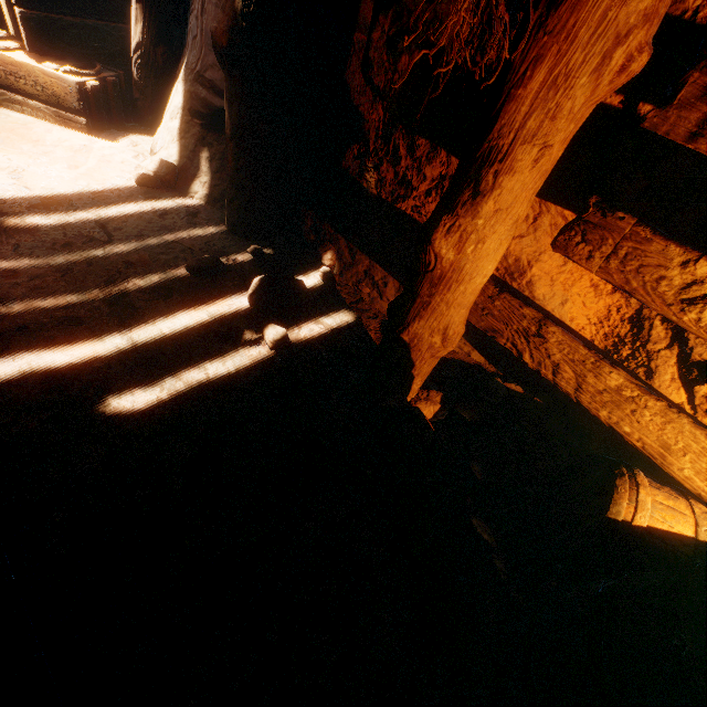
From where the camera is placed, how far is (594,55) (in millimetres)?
1048

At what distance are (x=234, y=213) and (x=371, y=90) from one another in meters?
1.39

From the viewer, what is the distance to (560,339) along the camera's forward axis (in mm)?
1669

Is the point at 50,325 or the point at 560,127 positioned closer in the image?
the point at 560,127

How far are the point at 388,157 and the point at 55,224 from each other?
2411 mm

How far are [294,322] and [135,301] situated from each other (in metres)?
1.04

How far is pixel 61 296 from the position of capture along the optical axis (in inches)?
85.0

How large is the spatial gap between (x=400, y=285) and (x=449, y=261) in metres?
1.28

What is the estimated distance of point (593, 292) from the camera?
2062mm

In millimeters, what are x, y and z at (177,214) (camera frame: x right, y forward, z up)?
(-1497, 3004, 1178)

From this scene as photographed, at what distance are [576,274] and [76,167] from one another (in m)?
3.95

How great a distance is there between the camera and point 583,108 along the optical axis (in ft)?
3.86

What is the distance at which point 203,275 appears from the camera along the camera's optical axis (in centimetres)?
256

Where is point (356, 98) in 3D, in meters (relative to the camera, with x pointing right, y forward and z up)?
(0.02, 2.42, 1.74)

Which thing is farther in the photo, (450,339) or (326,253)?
(326,253)

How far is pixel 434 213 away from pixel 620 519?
1.51 m

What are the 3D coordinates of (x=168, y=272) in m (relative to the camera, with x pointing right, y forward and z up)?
(-1.34, 2.56, 0.59)

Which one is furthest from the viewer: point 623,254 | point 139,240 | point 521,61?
point 139,240

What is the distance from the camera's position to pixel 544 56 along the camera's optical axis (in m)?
1.07

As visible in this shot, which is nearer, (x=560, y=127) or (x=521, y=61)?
(x=521, y=61)

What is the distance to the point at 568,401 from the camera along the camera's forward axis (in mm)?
2404

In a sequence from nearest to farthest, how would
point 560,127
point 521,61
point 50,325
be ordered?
point 521,61
point 560,127
point 50,325

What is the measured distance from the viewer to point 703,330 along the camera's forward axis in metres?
1.32
